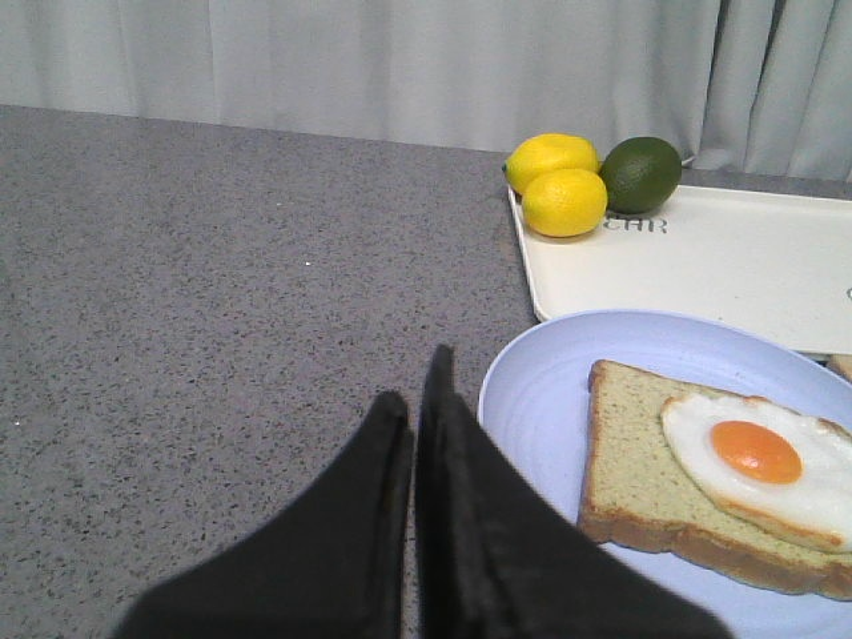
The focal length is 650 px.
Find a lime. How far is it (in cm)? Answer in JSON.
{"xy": [640, 172], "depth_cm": 57.1}
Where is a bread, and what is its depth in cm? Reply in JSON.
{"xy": [640, 502], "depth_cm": 29.3}
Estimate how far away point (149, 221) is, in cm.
52.2
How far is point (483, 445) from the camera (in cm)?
9.7
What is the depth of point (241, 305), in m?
0.434
